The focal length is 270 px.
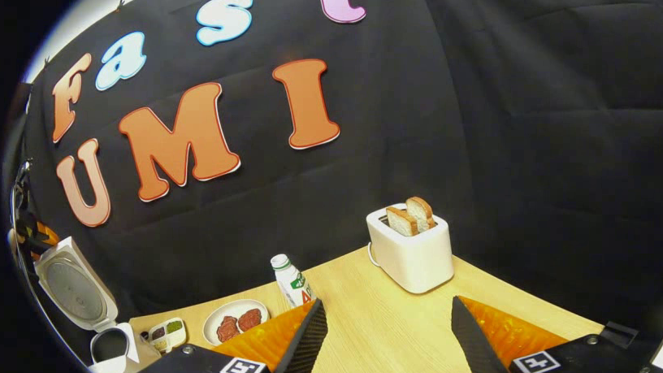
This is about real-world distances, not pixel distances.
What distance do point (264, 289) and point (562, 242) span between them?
3.000 feet

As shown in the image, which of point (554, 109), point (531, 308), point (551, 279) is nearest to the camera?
point (531, 308)

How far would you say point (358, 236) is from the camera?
0.807 meters

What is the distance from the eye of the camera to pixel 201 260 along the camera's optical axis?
0.709 m

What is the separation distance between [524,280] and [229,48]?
1.318 metres

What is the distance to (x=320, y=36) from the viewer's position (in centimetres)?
67.3

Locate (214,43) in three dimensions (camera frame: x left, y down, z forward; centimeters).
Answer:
(37.4, -46.7, 59.3)

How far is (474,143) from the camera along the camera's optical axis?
31.14 inches

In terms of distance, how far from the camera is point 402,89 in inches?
29.99

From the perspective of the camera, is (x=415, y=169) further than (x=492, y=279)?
Yes

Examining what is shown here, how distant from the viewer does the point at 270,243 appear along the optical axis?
2.431ft

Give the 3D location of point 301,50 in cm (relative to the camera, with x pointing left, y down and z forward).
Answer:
(10.9, -45.5, 66.9)

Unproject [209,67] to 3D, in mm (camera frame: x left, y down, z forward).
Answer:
(371, -376, 607)

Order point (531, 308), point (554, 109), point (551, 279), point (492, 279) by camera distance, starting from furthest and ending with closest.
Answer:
point (551, 279)
point (554, 109)
point (492, 279)
point (531, 308)

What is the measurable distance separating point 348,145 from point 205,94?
0.461m

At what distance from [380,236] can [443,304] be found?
198 millimetres

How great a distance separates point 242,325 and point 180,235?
1.169 feet

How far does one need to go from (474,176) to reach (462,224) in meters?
0.222

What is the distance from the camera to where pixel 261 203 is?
2.350 feet

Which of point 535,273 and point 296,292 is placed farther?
point 535,273

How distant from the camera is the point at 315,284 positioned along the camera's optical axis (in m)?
0.620

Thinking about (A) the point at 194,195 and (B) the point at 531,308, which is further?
(A) the point at 194,195

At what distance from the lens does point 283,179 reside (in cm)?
72.1
